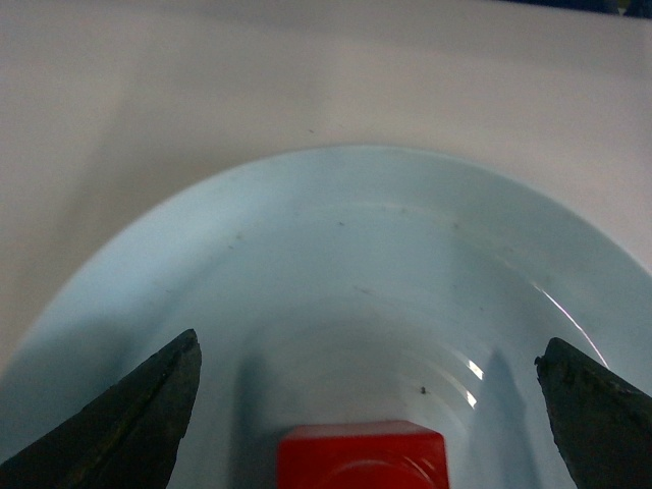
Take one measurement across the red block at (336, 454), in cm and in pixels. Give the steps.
Physical size ≈ 4.0 cm
Edge pixels: (278, 454), (444, 454)
Size in pixels = 444 - 278 = 166 px
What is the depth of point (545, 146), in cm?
14.4
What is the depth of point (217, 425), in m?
0.108
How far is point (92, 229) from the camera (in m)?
0.129
